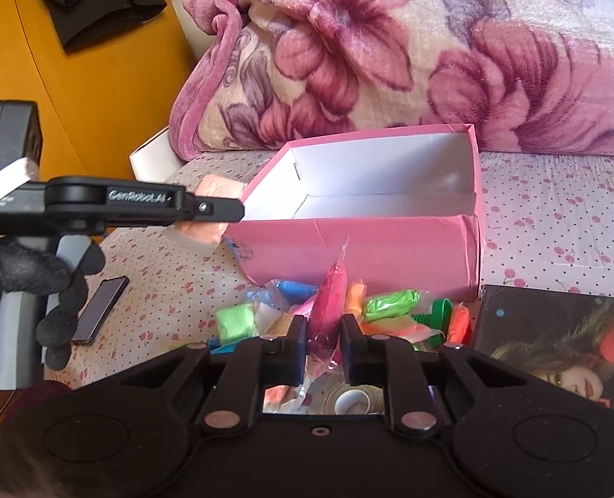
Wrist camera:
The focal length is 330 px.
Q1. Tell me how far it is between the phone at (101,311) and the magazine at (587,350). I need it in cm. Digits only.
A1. 65.8

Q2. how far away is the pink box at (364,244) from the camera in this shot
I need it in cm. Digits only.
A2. 30.6

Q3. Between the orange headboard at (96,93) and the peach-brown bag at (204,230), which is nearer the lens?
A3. peach-brown bag

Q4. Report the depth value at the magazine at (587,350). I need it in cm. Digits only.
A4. 18.3

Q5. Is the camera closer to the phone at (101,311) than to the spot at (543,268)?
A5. nope

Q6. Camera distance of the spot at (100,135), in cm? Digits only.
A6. 110.6

